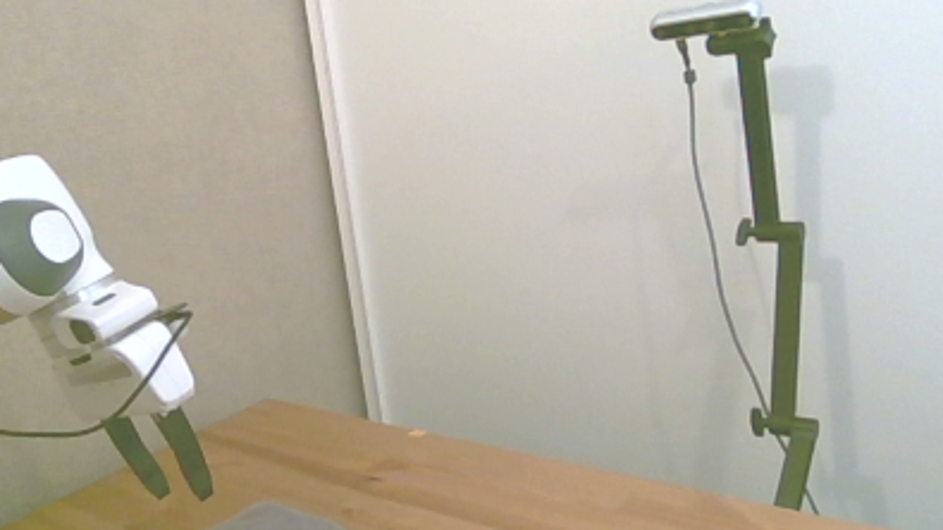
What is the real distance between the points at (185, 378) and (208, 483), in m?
0.119
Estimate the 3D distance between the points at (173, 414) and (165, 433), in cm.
2.0
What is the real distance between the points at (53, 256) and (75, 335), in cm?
9.2
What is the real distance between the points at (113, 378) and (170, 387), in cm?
7.6
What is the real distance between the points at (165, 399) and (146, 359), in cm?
3.8
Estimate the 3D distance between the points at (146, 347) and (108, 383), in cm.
8.5
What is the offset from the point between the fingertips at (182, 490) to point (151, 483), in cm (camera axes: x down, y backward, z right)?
-0.3, -2.2, -3.6
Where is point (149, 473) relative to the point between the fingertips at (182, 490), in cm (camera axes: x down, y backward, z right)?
-1.2, -2.2, -3.8
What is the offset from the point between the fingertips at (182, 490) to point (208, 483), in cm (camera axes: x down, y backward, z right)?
-1.4, 3.4, 3.2
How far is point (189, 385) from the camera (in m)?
0.823
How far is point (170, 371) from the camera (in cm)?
81.4
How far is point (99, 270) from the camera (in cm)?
84.7
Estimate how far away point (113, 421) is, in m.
0.919
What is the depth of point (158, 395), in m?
0.807
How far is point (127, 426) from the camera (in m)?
0.928
